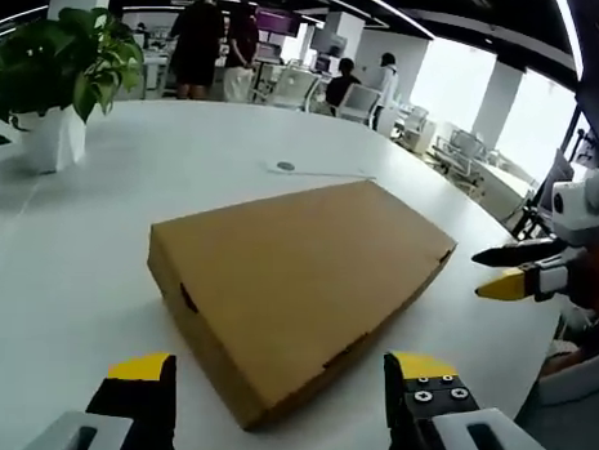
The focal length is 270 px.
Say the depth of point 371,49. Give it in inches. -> about 222.7 inches
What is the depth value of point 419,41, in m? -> about 4.744 meters
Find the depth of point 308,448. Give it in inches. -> about 6.3 inches
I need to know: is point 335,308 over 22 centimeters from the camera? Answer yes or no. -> no
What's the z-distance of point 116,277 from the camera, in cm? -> about 23.5 centimeters
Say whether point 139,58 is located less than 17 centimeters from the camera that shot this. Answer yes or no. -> no
